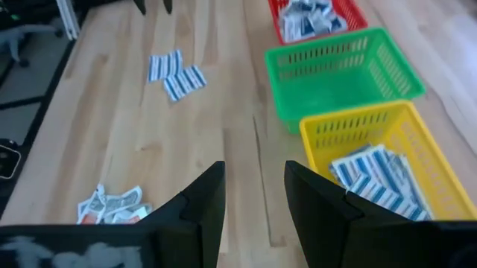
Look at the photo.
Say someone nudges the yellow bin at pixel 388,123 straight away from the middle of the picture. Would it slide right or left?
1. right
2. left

1

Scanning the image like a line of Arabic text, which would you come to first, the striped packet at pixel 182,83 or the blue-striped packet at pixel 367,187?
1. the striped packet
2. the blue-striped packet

2

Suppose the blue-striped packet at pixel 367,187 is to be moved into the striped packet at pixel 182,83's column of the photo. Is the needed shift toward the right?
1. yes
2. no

2

